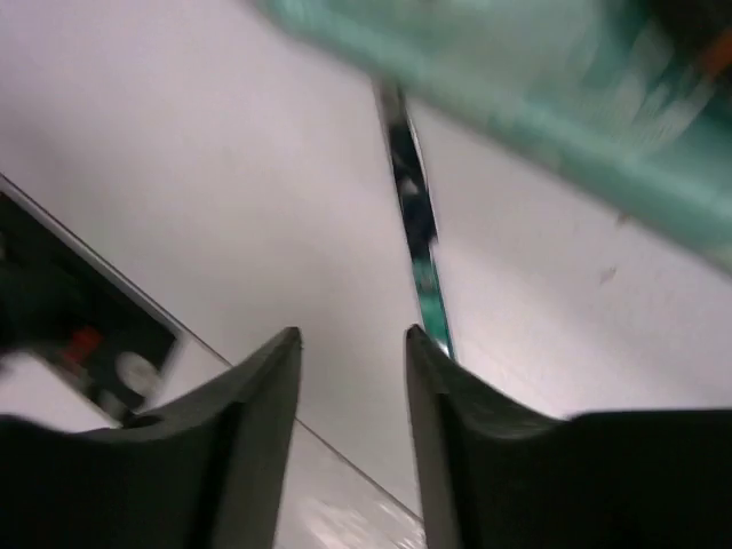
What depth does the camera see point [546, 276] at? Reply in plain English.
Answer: Roughly 0.237 m.
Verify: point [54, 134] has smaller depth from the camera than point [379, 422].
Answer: Nope.
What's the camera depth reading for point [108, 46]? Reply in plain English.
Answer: I'd say 0.306 m.
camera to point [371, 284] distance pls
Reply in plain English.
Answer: Approximately 0.270 m.
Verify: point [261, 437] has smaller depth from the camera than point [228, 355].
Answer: Yep.
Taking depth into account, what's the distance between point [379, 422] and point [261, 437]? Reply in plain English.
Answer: Roughly 0.201 m.
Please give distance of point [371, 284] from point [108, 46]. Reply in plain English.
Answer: My estimate is 0.245 m.
